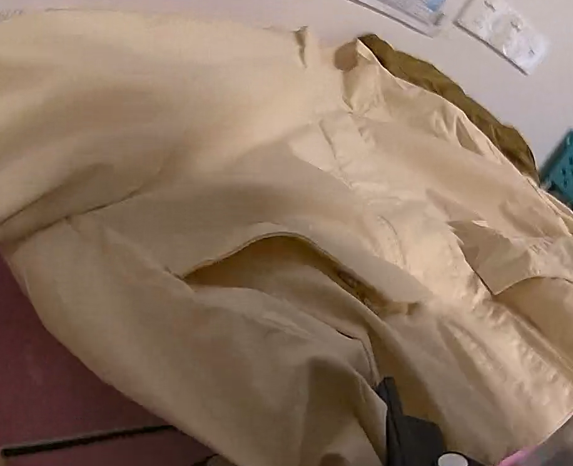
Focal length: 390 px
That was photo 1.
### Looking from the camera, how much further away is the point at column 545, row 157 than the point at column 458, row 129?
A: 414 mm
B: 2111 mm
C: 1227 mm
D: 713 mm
A: 414 mm

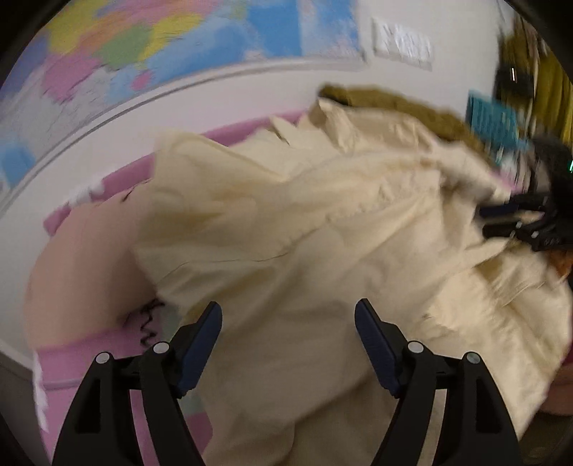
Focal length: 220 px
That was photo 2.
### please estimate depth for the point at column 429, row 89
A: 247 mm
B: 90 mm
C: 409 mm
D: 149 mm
C: 409 mm

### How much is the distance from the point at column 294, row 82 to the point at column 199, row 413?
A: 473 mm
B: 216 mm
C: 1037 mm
A: 473 mm

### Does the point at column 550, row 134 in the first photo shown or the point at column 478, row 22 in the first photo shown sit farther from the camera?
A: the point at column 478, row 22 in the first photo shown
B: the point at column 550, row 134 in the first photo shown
B: the point at column 550, row 134 in the first photo shown

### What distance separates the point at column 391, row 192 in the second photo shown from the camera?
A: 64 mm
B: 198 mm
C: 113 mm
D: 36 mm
B: 198 mm

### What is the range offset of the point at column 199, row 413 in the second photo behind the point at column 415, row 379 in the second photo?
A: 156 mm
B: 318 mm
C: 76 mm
C: 76 mm

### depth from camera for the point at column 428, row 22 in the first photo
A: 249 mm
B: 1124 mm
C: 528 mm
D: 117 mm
C: 528 mm

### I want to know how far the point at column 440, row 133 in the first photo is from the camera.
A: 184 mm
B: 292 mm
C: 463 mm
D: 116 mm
C: 463 mm

